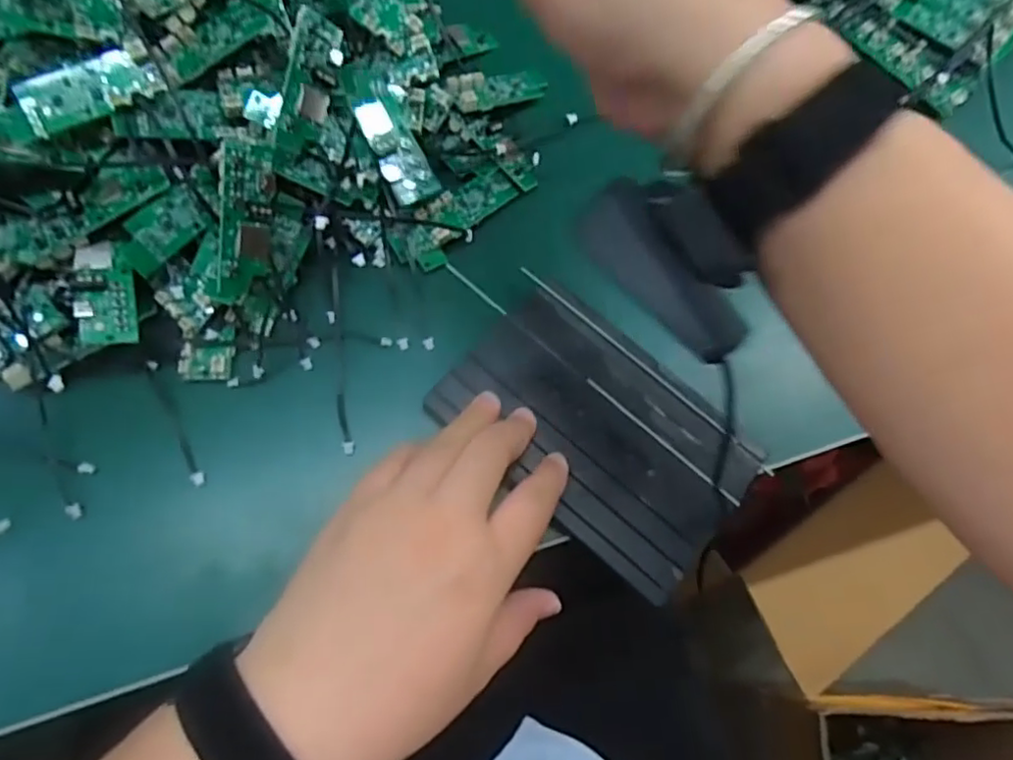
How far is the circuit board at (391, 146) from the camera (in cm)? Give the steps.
Edges: (350, 66), (420, 201)
Real size ≈ 7.9 cm
Apparent size = √((420 − 350)² + (201 − 66)²) = 152 px
Focal length ≈ 650 px
Depth = focal length × real size ÷ apparent size = 650 × 7.9 ÷ 152 = 33.8 cm
